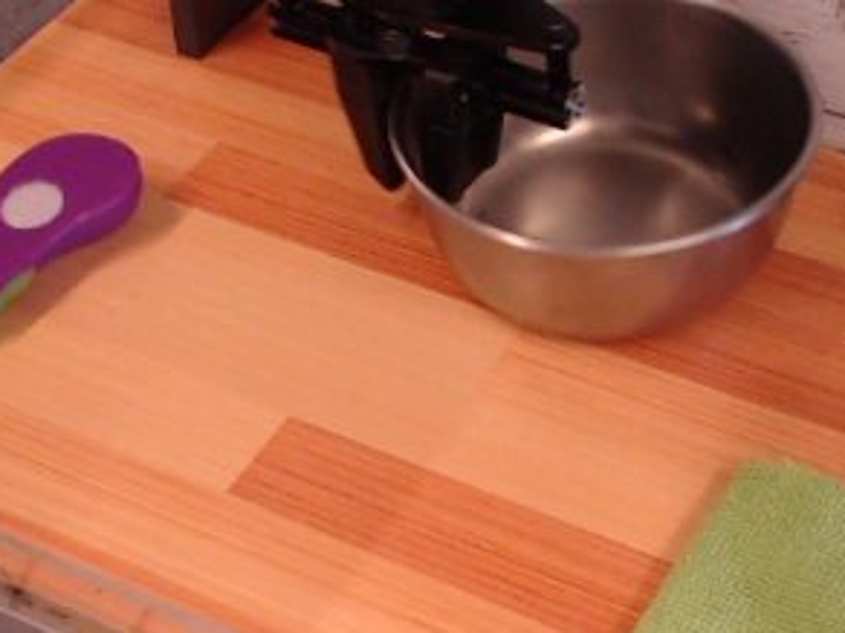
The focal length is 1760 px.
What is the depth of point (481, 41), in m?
0.48
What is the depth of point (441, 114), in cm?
48.6
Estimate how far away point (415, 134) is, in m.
0.53
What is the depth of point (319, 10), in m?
0.51
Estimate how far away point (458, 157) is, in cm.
49.6
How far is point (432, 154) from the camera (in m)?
0.50
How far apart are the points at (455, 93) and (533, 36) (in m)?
0.03
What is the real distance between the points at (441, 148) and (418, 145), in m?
0.04
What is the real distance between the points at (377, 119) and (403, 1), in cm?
4.7
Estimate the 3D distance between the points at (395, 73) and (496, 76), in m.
0.04
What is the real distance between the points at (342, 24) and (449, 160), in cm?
4.8
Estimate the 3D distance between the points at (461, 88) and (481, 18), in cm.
2.0
